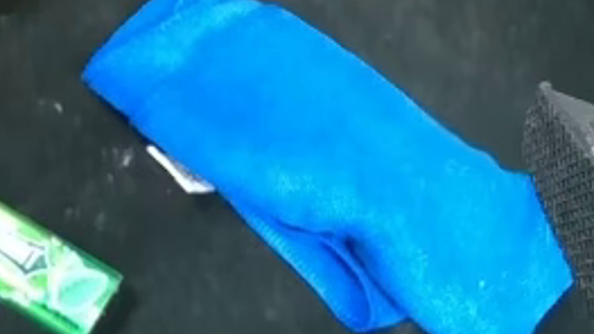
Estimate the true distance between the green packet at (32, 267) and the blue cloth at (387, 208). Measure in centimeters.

Approximately 13.1 cm

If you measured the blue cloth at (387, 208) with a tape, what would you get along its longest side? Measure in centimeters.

Approximately 19.8 cm

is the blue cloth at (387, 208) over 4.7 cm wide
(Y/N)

Y

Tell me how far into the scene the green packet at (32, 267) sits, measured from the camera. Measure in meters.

Approximately 0.266 m

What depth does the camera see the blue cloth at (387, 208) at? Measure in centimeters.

Approximately 26.6 cm

